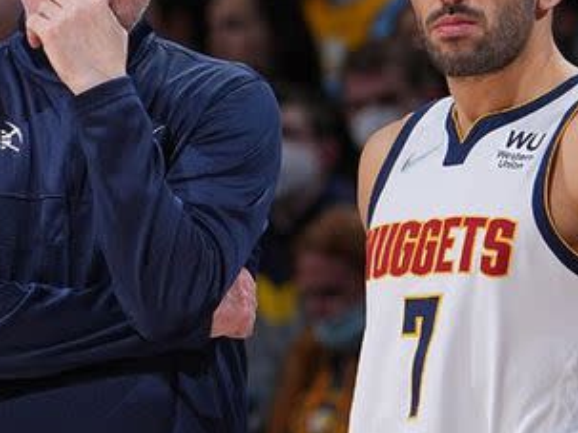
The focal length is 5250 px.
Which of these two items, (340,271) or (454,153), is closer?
(454,153)

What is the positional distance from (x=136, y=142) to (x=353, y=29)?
15.1 meters

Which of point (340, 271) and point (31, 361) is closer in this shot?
point (31, 361)

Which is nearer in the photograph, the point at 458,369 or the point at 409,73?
the point at 458,369

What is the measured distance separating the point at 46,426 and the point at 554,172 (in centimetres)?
91

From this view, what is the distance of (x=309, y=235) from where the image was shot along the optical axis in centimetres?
1827

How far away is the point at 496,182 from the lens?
8343mm

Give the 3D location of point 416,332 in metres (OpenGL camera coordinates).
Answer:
(0.20, -0.19, -8.38)

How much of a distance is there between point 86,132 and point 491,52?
2.59 feet

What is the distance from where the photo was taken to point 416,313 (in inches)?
331

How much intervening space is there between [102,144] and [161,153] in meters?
0.28

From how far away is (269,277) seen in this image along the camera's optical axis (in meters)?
19.5

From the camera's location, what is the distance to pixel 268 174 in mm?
8594

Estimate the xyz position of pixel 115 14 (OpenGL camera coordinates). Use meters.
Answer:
(-0.28, 0.32, -8.40)

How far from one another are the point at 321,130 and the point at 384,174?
11395 millimetres

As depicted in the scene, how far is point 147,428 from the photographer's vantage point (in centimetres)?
802

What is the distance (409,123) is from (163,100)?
2.01 ft

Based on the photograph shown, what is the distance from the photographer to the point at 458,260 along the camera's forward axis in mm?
8296

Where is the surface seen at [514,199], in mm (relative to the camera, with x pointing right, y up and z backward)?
(355, 27, -8265)

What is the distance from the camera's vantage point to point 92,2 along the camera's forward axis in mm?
8213

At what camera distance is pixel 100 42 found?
8.13 m
